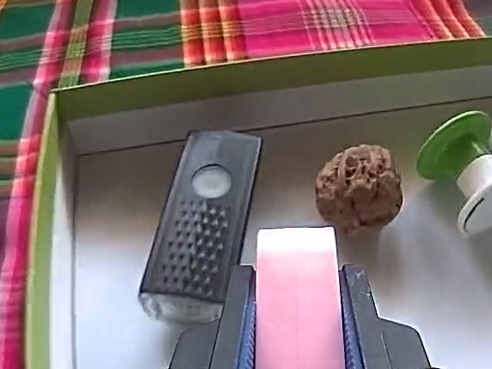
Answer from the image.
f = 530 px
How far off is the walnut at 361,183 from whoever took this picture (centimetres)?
16.2 cm from the camera.

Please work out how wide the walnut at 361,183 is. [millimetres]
Somewhere near 27 mm.

